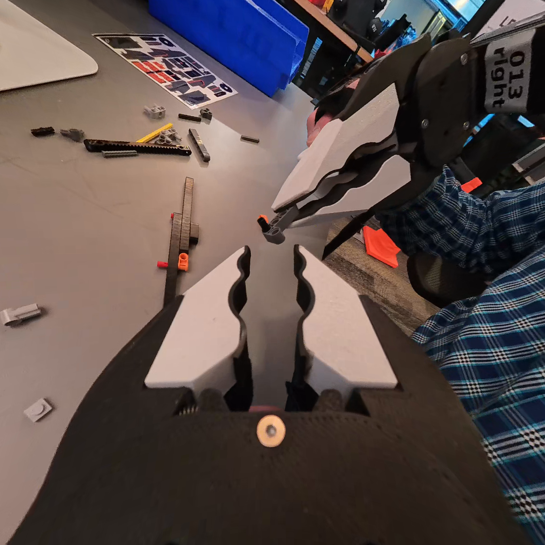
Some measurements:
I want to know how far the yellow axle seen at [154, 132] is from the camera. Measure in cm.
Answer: The camera is 26.6 cm from the yellow axle seen at [154, 132].
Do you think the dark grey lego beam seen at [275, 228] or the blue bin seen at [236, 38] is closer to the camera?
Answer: The dark grey lego beam.
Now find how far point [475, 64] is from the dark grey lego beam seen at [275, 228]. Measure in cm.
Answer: They're about 17.0 cm apart.
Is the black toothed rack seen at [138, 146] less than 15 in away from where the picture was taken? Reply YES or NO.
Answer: YES
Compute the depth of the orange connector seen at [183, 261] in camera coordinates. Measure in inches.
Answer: Roughly 7.8 in from the viewpoint.
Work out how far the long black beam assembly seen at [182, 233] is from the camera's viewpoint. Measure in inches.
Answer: Its depth is about 8.3 in.
